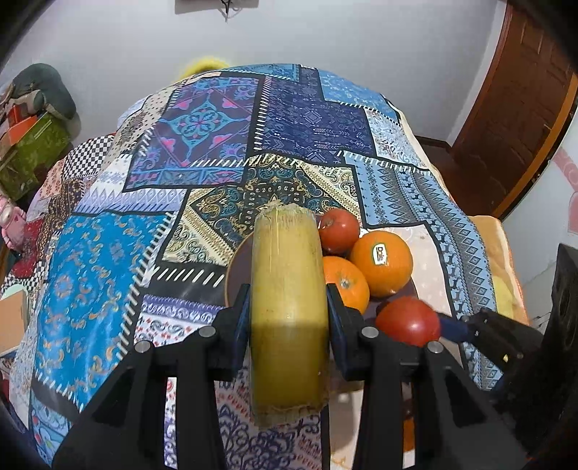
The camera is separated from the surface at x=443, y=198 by 12 inches.
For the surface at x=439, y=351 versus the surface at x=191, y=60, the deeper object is the surface at x=191, y=60.
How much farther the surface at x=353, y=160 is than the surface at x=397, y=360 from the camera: 11 inches.
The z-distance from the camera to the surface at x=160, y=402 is 2 inches.
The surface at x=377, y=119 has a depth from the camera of 15 inches.
